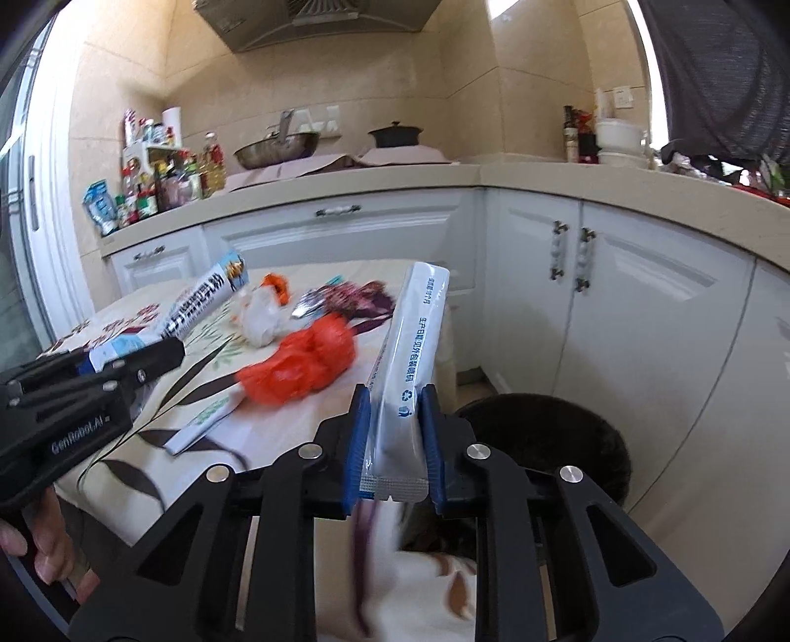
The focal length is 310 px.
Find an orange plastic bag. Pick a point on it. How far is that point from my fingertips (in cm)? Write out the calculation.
Where the fingertips would meet: at (398, 402), depth ≈ 12.9 cm
Orange plastic bag: at (311, 357), depth ≈ 20.9 cm
Ahead = object depth - fingertip depth = 20.9 - 12.9 = 8.0 cm
Right of the fingertips ≈ -6.1 cm
Down from the fingertips ≈ -0.9 cm
Total distance = sqrt(ahead^2 + right^2 + down^2) = sqrt(8.0^2 + (-6.1)^2 + (-0.9)^2) = 10.1 cm
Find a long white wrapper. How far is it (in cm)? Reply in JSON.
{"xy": [393, 471], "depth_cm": 10.3}
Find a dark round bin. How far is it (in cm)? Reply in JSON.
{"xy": [544, 433], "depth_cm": 42.5}
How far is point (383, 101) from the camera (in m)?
1.093
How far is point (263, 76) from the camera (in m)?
0.932
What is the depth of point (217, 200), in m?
0.661
